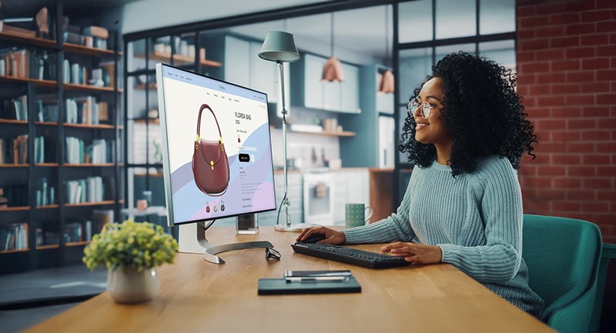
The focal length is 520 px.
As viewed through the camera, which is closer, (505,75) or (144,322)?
(144,322)

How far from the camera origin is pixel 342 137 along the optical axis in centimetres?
901

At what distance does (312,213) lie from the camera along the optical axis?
664cm

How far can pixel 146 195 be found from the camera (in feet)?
20.1

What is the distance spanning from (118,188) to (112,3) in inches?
85.7

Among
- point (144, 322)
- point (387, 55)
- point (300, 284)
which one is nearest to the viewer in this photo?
point (144, 322)

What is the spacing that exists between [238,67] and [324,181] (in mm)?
1857

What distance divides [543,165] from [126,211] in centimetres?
445

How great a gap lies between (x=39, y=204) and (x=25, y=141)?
64 centimetres

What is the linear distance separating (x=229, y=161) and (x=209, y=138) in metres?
0.11

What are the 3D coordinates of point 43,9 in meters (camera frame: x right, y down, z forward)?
(-2.70, -1.61, 5.34)

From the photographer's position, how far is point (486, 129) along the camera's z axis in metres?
1.59

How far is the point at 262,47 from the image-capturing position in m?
2.36

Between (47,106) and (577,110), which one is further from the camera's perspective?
(47,106)

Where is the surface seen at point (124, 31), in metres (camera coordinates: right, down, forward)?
(-2.18, -1.61, 6.20)

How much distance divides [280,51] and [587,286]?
1.49 meters

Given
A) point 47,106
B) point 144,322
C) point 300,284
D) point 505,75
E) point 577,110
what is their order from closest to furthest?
point 144,322 < point 300,284 < point 505,75 < point 577,110 < point 47,106

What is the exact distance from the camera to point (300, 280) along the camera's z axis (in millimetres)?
1065

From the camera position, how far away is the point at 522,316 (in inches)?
33.2

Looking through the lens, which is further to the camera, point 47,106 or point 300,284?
point 47,106

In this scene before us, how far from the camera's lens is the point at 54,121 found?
17.5 ft

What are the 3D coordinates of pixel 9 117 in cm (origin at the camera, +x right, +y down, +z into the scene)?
(-283, -47, 496)

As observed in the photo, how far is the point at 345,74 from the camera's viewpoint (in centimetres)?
854
